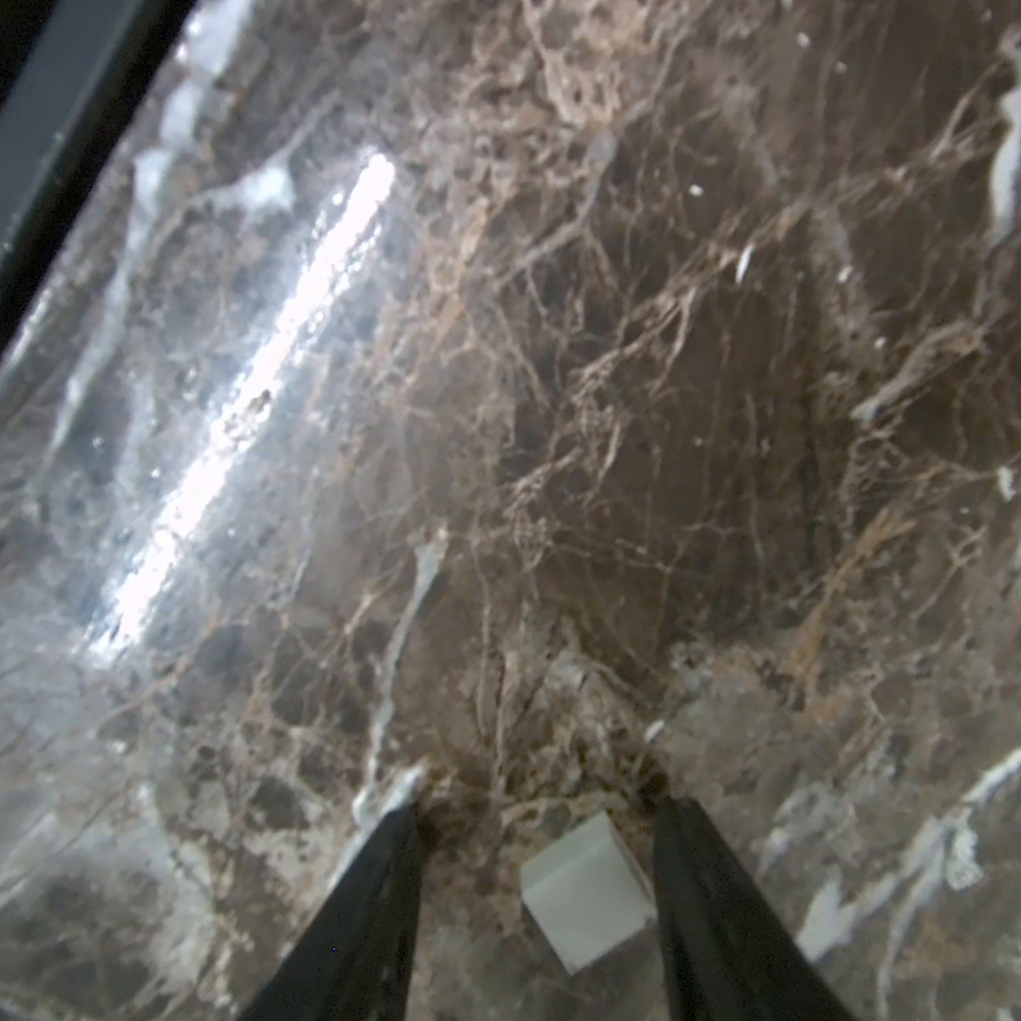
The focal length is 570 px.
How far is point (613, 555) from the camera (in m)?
0.10
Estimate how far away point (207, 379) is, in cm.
8.6
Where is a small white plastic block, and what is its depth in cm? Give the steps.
Position in the image: (583, 892)
Endpoints: (537, 925), (636, 862)
Span in the image = sqrt((636 - 537)^2 + (925 - 862)^2) = 117 px
Actual span: about 2.0 cm
Depth = focal length * actual span / span in the image = 570 * 2.0 / 117 = 9.7 cm
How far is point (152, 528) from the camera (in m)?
0.09
